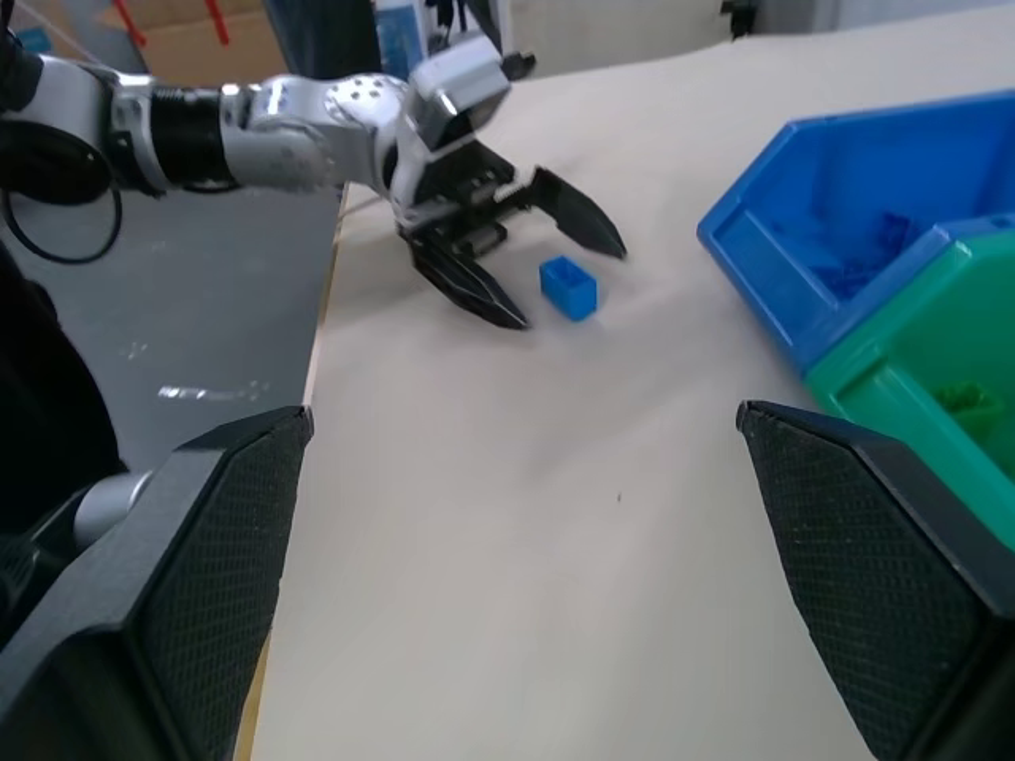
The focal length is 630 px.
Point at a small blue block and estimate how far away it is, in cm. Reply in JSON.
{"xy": [568, 286], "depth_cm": 33.1}
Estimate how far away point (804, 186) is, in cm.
30.5
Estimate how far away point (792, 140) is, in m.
0.293
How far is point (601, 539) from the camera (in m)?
0.235
